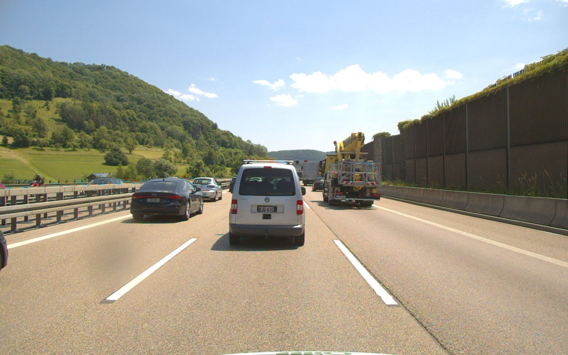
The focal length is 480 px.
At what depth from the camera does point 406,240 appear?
11865 mm

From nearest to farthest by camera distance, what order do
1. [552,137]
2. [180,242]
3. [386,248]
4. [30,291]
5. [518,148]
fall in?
[30,291] < [386,248] < [180,242] < [552,137] < [518,148]

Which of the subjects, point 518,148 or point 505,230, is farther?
point 518,148

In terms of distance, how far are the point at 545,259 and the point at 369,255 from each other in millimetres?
3325

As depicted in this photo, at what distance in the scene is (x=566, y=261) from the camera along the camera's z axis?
29.7 feet

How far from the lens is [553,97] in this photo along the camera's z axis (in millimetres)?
18402

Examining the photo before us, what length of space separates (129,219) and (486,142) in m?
17.7

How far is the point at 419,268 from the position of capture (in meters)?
8.26

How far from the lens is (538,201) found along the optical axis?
15879mm

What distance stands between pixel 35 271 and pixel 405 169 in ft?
120

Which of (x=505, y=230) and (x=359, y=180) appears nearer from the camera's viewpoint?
(x=505, y=230)

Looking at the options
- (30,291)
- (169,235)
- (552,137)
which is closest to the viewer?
(30,291)

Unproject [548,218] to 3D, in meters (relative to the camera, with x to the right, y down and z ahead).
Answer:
(8.19, 1.31, 15.04)

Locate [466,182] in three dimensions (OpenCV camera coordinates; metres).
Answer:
(10.17, 0.41, 27.23)

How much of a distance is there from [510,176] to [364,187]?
7.18 metres

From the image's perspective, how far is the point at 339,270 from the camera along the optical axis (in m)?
8.17

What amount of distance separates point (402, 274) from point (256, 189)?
387cm

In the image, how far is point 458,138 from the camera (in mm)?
28424

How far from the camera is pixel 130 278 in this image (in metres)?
7.25

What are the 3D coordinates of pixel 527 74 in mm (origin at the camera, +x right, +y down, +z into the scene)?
(9997, -3981, 19976)

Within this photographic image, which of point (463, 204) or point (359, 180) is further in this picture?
point (359, 180)

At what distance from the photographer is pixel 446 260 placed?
29.6 ft

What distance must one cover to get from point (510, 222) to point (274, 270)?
12.1 meters
